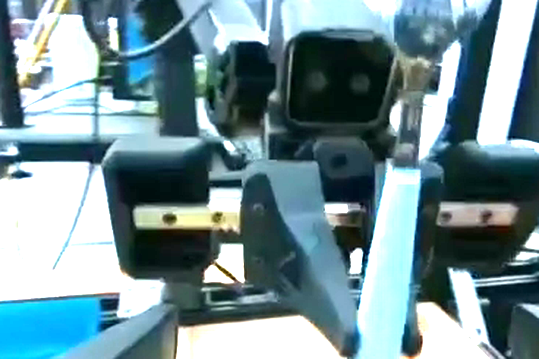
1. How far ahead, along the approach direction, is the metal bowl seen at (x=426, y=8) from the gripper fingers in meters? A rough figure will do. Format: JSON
{"answer_m": 0.02}
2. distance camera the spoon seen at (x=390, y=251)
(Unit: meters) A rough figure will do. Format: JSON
{"answer_m": 0.13}
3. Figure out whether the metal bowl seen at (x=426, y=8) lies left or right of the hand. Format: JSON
{"answer": "right"}
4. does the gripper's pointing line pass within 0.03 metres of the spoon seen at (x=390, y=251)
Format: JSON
{"answer": true}
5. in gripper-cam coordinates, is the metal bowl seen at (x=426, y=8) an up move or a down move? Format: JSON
{"answer": "up"}
